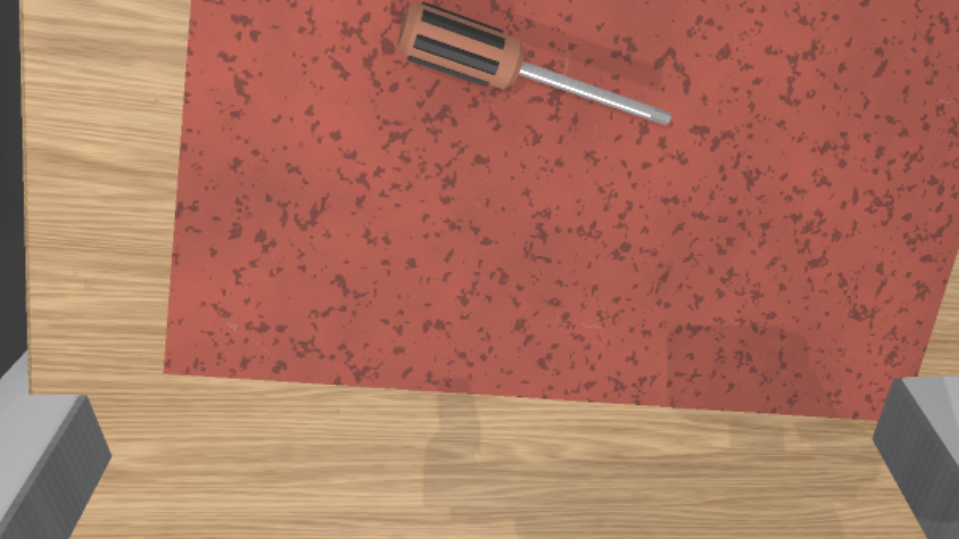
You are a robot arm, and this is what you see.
- fingertip proximity the point at [708, 53] or the screwdriver at [490, 58]: screwdriver at [490, 58]
- the point at [757, 118] ahead of fingertips along the gripper's axis (mm): 273
- left/right shift for the point at [757, 118] (mm; use signs: + is right): 128
